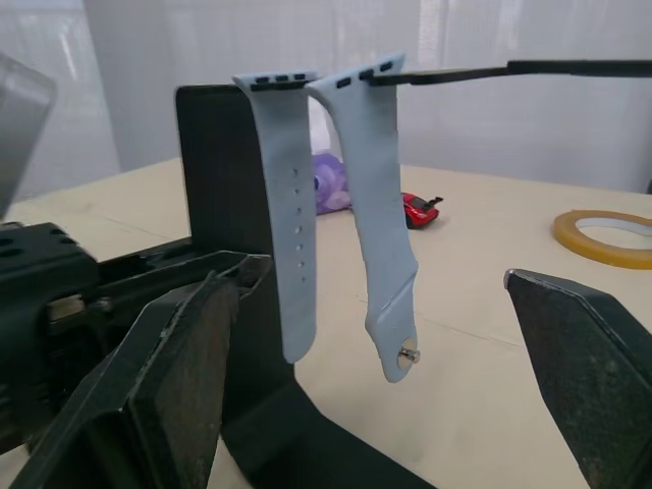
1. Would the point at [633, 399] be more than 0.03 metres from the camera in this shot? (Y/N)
Y
